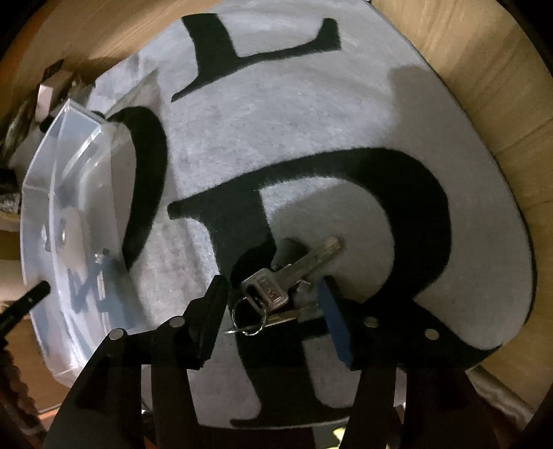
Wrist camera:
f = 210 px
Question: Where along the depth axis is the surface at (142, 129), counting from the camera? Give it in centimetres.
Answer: Around 15.8 cm.

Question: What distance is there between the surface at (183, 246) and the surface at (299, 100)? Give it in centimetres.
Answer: About 12.5 cm.

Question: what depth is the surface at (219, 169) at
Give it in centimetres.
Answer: It's 13.3 cm away.

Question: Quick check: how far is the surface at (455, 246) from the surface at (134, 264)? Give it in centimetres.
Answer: The distance is about 22.5 cm.

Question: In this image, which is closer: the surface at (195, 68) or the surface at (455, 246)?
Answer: That would be the surface at (455, 246).

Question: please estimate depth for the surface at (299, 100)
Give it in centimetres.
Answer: Roughly 12.5 cm.

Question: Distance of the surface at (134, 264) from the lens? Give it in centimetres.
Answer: Looks like 14.2 cm.

